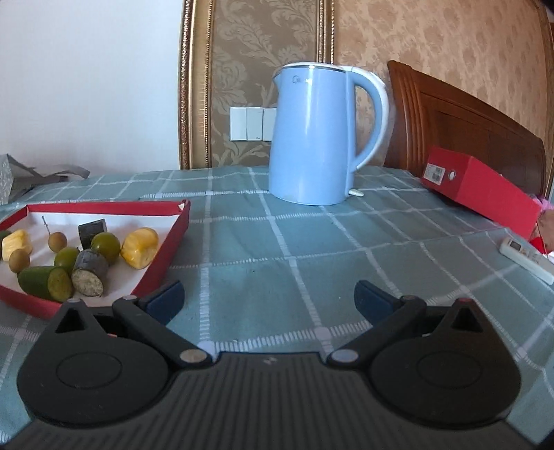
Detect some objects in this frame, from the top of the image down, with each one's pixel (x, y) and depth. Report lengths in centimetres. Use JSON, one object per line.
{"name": "white wall switch", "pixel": [269, 114], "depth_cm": 64.2}
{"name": "white wall switch", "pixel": [254, 115], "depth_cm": 63.5}
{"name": "white wall switch", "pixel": [238, 116], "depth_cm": 62.7}
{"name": "blue electric kettle", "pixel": [313, 160], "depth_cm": 39.6}
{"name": "red box", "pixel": [170, 219], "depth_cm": 31.0}
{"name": "dark cylindrical vegetable piece", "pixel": [87, 232], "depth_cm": 23.6}
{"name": "green lime", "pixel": [106, 244], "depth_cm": 22.6}
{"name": "yellow fruit", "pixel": [139, 247], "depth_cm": 23.1}
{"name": "green lime", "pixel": [65, 258], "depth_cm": 19.2}
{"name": "dark cylindrical vegetable piece", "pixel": [90, 271], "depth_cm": 17.8}

